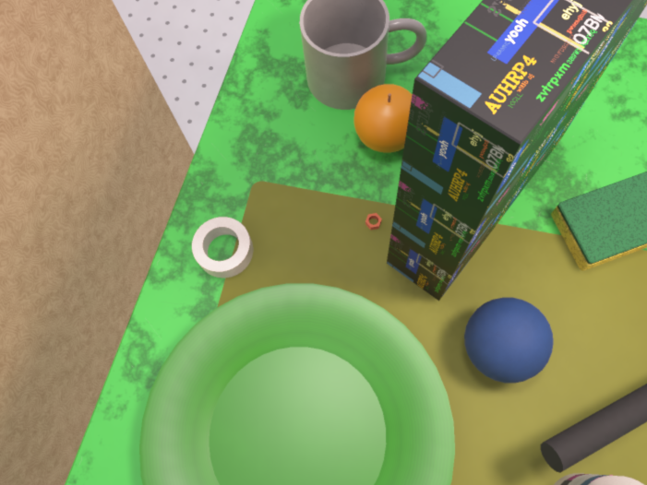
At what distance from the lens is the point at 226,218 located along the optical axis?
1.729 feet

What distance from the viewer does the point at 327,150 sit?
0.57 meters

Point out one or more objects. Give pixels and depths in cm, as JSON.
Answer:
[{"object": "mug", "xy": [350, 31], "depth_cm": 58.6}, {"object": "sponge", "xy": [617, 219], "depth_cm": 50.1}, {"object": "ball", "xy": [509, 339], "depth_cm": 43.1}]

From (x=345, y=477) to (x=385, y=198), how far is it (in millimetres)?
242

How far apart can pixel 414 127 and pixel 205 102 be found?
1172 millimetres

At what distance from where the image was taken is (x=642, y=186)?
1.675 ft

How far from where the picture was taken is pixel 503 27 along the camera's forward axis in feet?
0.91

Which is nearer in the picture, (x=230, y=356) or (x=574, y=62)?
(x=574, y=62)

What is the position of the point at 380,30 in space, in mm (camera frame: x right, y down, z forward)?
(53, -195, 553)

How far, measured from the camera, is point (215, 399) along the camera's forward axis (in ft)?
1.60

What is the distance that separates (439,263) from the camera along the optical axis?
436 millimetres

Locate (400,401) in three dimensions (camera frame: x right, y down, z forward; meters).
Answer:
(0.061, 0.128, 0.475)

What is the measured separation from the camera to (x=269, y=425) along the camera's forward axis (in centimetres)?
47.9

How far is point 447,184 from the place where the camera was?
331mm

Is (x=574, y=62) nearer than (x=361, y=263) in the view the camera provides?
Yes

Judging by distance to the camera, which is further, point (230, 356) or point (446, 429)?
point (230, 356)

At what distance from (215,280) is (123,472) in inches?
6.78

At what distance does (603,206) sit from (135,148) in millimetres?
757
